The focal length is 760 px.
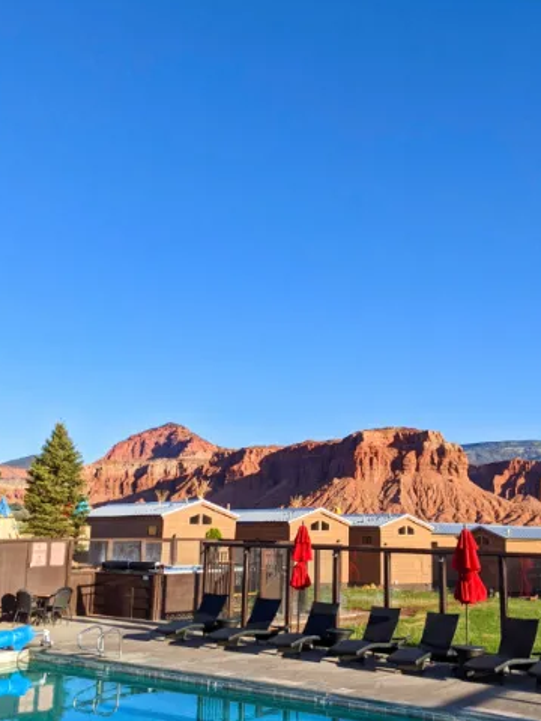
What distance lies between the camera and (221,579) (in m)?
20.5

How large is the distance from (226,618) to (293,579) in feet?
5.79

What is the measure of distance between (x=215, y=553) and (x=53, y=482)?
32.8 metres

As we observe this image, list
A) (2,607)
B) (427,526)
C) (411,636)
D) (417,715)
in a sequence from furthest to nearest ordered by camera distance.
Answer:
(427,526) → (411,636) → (2,607) → (417,715)

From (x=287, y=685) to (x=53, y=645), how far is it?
18.4ft

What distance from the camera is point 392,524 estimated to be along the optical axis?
4538 centimetres

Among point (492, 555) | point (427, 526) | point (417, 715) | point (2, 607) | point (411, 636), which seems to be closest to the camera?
point (417, 715)

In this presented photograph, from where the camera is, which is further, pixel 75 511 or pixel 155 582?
pixel 75 511

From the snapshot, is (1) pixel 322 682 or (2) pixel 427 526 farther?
(2) pixel 427 526

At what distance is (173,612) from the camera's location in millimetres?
18611

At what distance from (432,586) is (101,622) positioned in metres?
29.8

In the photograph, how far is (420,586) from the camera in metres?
44.2

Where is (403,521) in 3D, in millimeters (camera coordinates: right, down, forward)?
(8061, 9812, 46134)

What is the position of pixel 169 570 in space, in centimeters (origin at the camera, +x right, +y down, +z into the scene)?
(-261, 543, 1991)

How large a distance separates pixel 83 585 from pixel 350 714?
10.8 m

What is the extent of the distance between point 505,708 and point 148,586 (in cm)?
1047

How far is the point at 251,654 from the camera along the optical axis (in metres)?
13.7

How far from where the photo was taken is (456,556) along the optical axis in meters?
12.2

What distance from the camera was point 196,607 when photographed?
16.1 m

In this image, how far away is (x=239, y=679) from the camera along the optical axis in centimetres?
1124

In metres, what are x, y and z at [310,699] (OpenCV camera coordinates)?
(0.54, 4.60, 10.40)

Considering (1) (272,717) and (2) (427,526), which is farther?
(2) (427,526)

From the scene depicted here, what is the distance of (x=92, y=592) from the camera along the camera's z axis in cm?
1921
